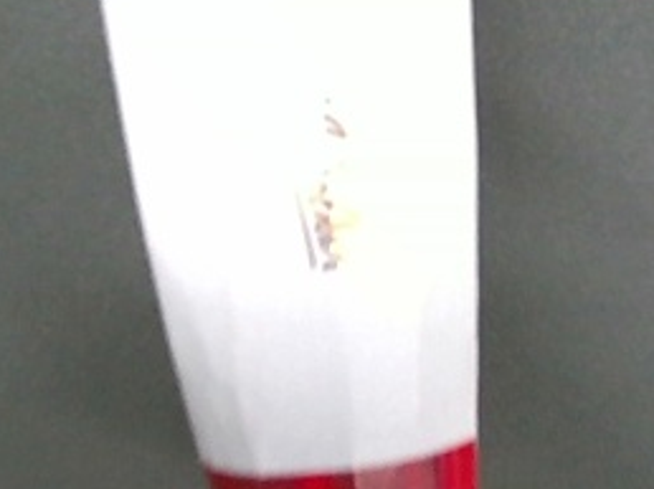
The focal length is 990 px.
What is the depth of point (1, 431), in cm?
20.3
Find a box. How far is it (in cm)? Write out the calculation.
Position in the image: (300, 191)
Opposite edges: (159, 298), (475, 279)
Span in pixels = √((475 - 159)² + (298 - 279)²) = 317 px
Physical span ≈ 3.4 cm
Distance = focal length × physical span / span in pixels = 990 × 3.4 / 317 = 10.6 cm
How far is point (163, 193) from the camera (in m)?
0.101
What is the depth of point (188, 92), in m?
0.097
